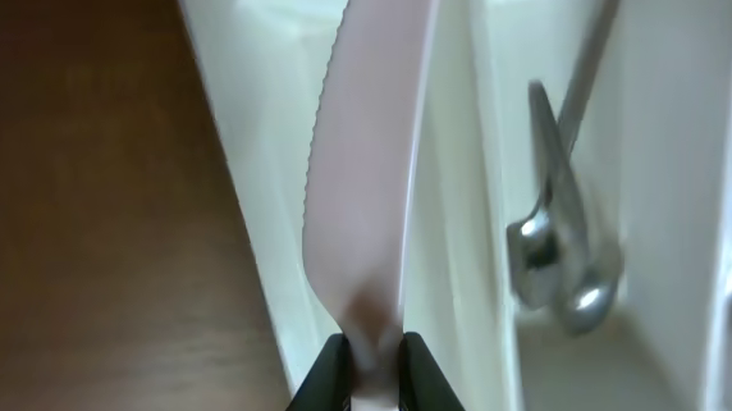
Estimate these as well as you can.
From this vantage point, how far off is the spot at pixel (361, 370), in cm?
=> 9.5
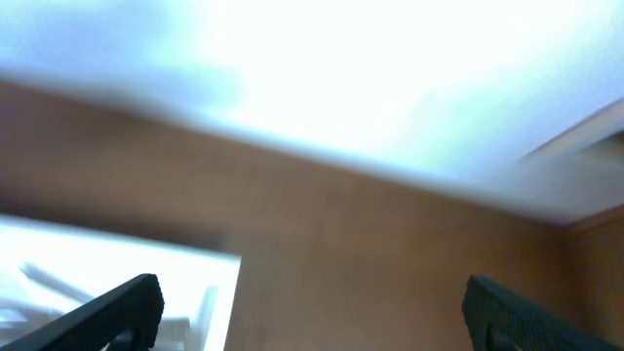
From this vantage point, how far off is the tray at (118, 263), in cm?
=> 33.0
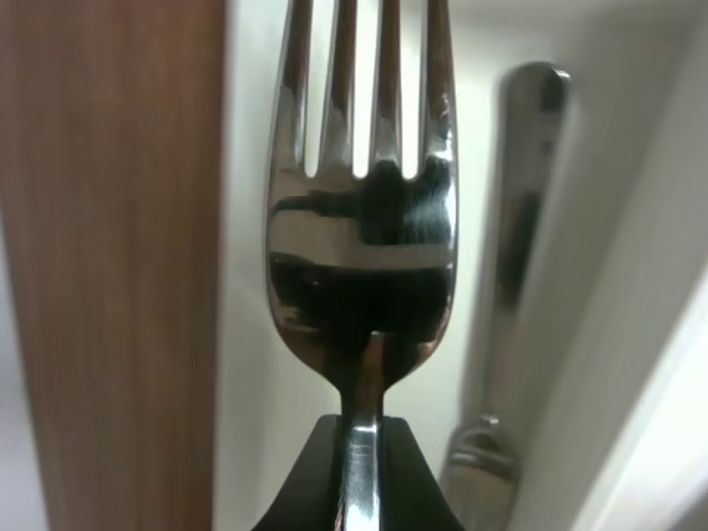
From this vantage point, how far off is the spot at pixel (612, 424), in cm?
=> 16.1
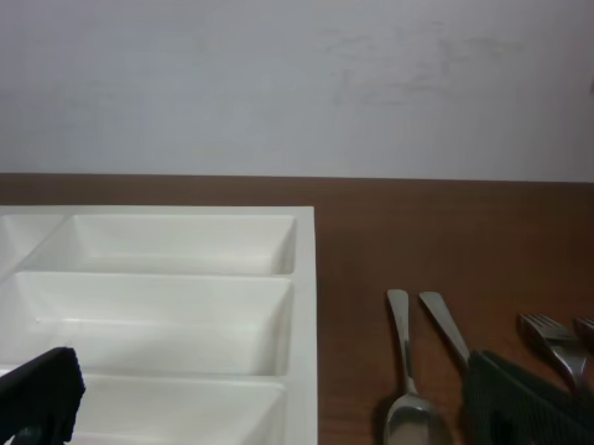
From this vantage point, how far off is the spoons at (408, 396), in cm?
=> 27.6
